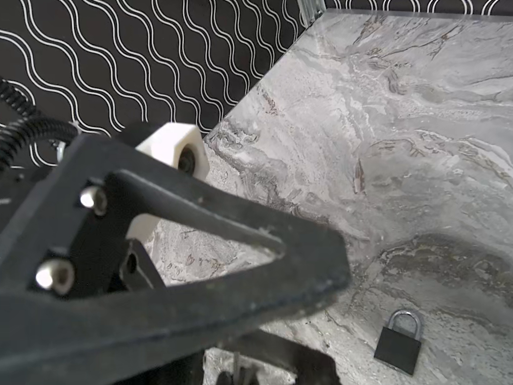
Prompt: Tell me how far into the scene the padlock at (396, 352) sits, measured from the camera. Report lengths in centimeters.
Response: 27.4 cm.

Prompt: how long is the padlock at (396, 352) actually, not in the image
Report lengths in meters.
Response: 0.053 m.

